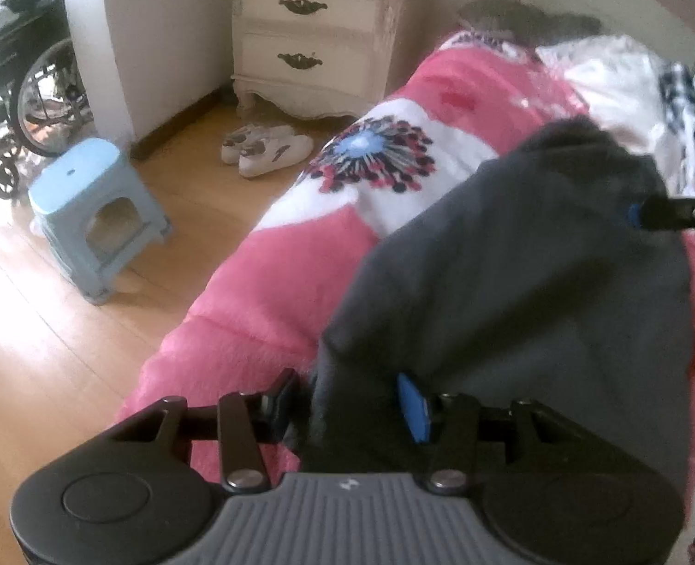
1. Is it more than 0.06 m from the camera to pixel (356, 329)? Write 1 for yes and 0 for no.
1
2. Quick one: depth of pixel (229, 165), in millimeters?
990 mm or so.
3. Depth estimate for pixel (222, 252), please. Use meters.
About 0.813 m from the camera.
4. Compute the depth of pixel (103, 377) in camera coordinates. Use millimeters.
Close to 605 mm.
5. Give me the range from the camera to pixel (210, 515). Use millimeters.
Somewhere near 46 mm.
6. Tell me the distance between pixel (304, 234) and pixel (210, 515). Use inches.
My estimate is 7.1 in.
